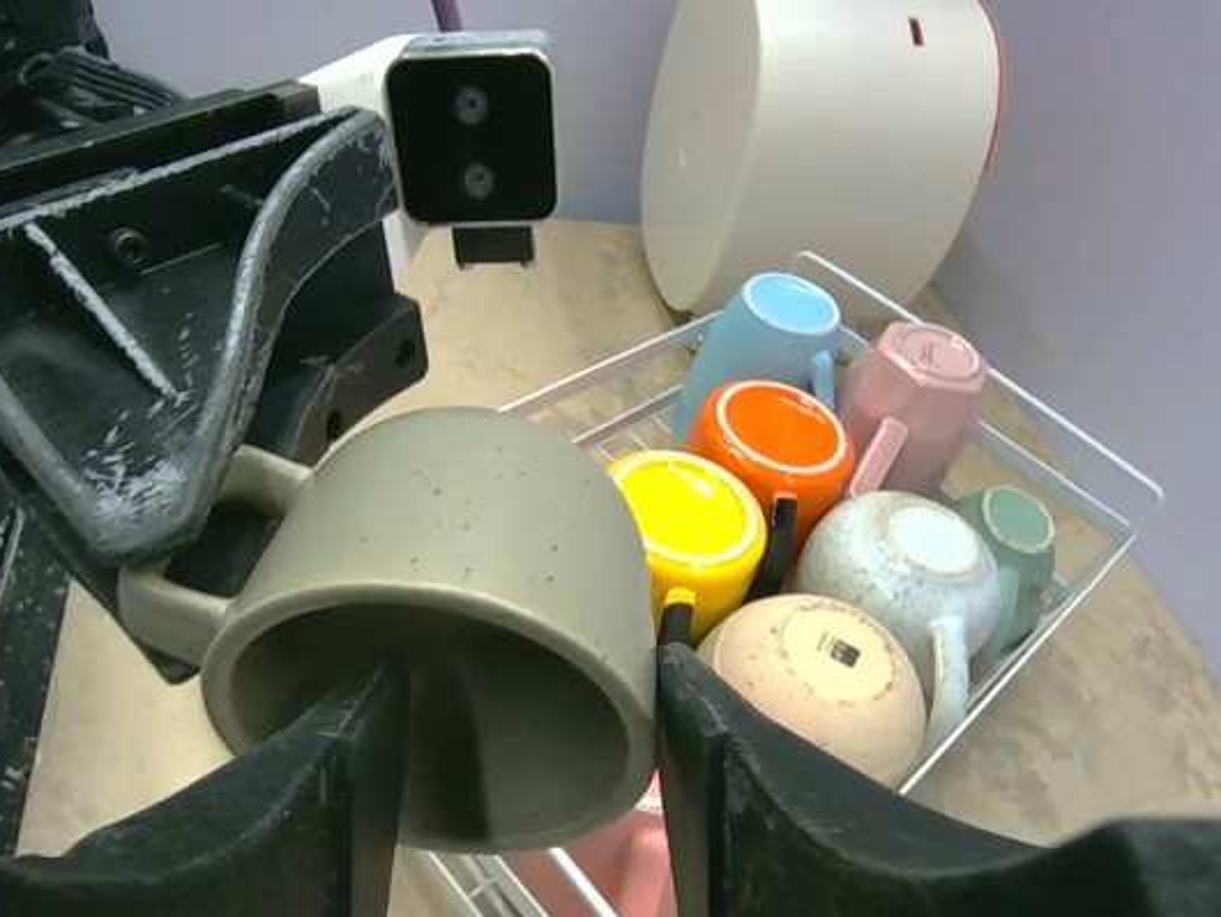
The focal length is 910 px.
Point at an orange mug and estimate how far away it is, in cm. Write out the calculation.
Location: (759, 427)
Edges: (740, 381), (809, 531)
Apparent span = √((809 - 740)² + (531 - 381)²) = 165 px
Real span ≈ 8.9 cm
Depth = focal length · real span / apparent span = 910 · 8.9 / 165 = 49.1 cm
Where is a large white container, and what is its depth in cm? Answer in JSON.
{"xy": [814, 125], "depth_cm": 56.4}
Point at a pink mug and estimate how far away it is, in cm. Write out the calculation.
Location: (913, 390)
Edges: (837, 410), (980, 410)
Apparent span = 980 - 837 = 143 px
Real span ≈ 7.3 cm
Depth = focal length · real span / apparent span = 910 · 7.3 / 143 = 46.5 cm
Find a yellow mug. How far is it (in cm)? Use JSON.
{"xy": [701, 524], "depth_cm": 40.9}
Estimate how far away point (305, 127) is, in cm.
18.8
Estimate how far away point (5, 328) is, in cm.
16.2
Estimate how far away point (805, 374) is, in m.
0.503
